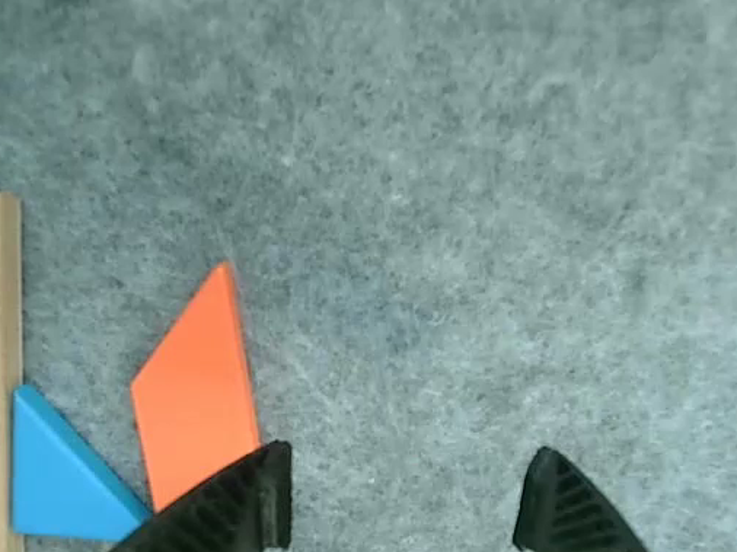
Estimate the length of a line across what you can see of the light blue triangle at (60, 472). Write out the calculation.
True span ≈ 2.4 cm
Edge pixels: (12, 518), (89, 445)
Apparent span = sqrt((89 - 12)^2 + (518 - 445)^2) = 106 px
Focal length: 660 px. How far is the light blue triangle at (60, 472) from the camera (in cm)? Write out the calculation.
Depth = focal length * true span / apparent span = 660 * 2.4 / 106 = 14.9 cm
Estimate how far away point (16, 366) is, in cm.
15.1
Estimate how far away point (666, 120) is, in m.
0.144
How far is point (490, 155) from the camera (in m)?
0.145
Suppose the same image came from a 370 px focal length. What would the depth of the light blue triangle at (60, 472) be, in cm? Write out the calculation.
Depth = focal length * true span / apparent span = 370 * 2.4 / 106 = 8.4 cm
